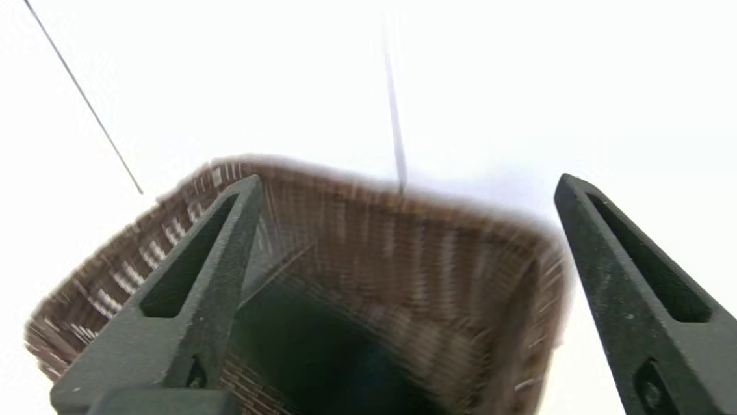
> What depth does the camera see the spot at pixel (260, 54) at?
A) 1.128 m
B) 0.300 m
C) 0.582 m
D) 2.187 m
B) 0.300 m
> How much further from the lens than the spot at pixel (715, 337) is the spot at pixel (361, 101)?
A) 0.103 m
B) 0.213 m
B) 0.213 m
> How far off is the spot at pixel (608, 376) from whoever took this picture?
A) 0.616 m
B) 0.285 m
B) 0.285 m
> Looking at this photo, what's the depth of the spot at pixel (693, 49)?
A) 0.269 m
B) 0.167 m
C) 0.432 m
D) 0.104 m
B) 0.167 m
